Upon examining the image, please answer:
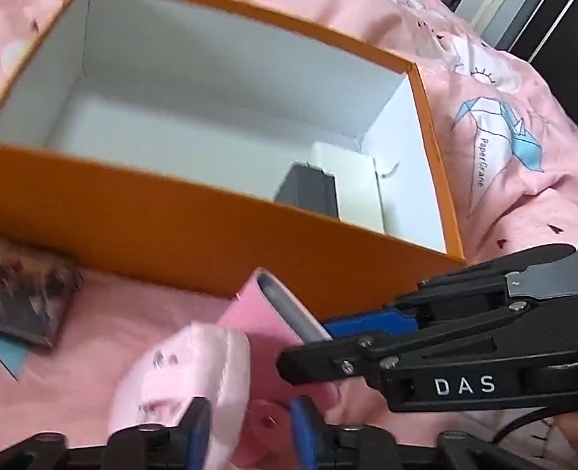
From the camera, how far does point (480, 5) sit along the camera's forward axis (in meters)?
3.025

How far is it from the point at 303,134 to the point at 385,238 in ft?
0.744

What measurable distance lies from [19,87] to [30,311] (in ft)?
0.460

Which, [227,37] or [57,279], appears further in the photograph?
[227,37]

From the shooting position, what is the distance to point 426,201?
343mm

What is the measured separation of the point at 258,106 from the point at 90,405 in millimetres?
322

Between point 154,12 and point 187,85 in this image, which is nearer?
point 154,12

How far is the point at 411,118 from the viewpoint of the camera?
15.51 inches

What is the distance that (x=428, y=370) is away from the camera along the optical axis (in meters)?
0.146

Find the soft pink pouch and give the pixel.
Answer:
[189,380]

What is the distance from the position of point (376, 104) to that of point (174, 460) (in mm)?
414

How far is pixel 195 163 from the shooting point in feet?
1.287

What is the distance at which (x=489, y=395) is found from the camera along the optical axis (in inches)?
5.34

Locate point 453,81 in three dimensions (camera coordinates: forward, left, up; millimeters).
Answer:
(464, -177, 168)

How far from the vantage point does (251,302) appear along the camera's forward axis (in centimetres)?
22.0

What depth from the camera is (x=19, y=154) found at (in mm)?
208

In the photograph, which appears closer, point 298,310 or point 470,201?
point 298,310

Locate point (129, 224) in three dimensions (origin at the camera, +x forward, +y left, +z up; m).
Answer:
(0.260, 0.092, 0.007)
